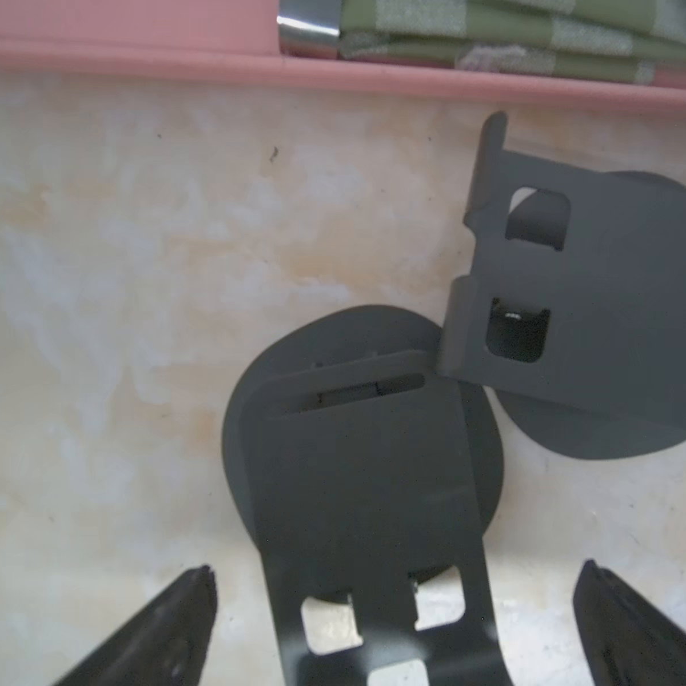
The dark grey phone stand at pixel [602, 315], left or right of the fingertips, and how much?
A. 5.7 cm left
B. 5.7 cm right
B.
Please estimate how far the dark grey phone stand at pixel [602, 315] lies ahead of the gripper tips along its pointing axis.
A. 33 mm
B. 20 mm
A.
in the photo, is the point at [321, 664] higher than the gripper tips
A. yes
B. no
B.
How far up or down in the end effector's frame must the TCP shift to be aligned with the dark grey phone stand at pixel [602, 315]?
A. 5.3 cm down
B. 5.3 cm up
B.
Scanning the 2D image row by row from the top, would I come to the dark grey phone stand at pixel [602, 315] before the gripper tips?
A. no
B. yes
B.
